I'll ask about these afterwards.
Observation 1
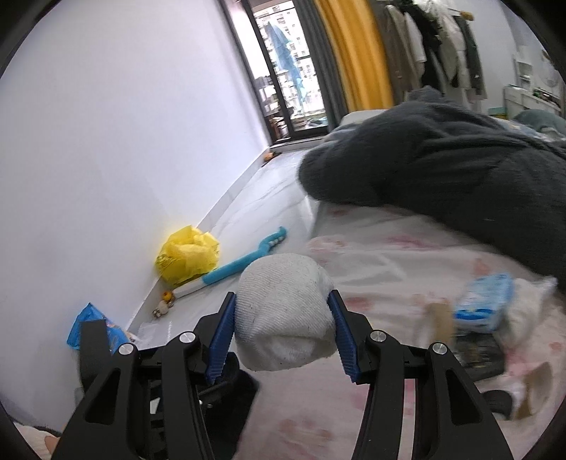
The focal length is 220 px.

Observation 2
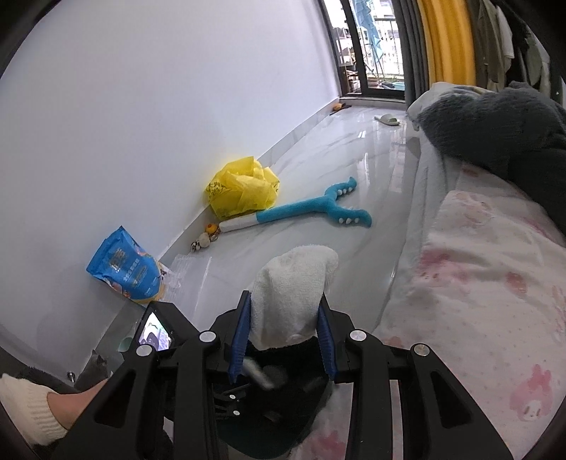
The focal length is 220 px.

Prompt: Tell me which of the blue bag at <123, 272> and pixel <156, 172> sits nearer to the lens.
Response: The blue bag at <123, 272>.

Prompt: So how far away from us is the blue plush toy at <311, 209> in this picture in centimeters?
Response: 86.4 centimeters.

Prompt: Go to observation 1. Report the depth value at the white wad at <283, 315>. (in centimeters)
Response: 9.7 centimeters.

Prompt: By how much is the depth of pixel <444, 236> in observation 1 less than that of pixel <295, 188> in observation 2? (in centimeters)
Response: 77.5 centimeters.

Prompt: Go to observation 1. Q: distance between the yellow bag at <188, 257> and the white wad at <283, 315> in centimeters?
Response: 93.9 centimeters.

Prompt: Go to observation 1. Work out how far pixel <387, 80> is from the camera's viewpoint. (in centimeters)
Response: 124.7 centimeters.

